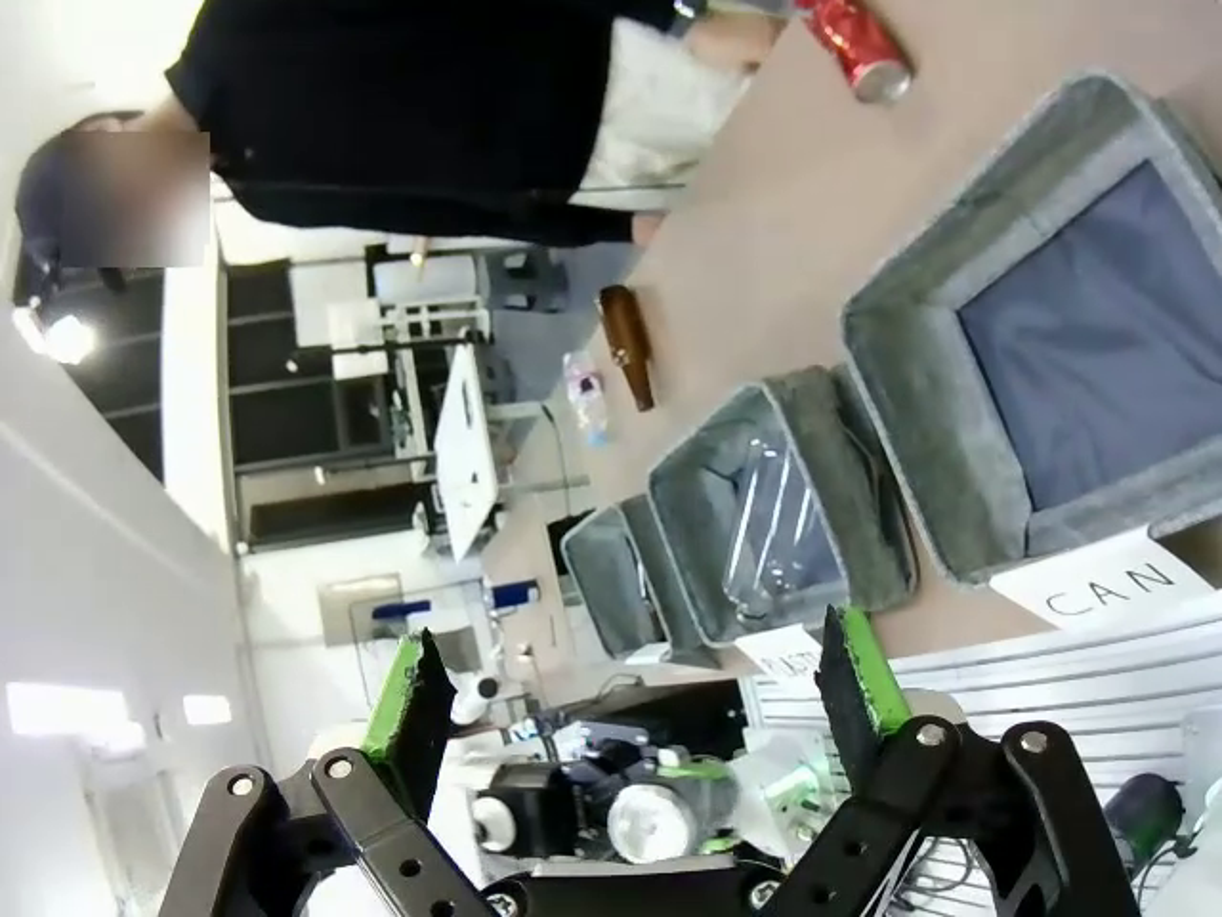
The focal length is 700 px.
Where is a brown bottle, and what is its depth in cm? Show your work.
Position in the image: (629, 342)
Edge pixels: (612, 285), (648, 410)
Apparent size = sqrt((648 - 612)**2 + (410 - 285)**2) = 130 px
Physical size ~ 19.2 cm
Distance = focal length * physical size / apparent size = 700 * 19.2 / 130 = 103.4 cm
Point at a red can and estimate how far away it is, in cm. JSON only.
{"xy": [854, 48], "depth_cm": 46.0}
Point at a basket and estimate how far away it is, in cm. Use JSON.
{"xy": [902, 331], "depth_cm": 48.5}
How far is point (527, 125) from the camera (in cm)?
74.2
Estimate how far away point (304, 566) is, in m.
5.694
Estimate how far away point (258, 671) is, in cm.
520.6
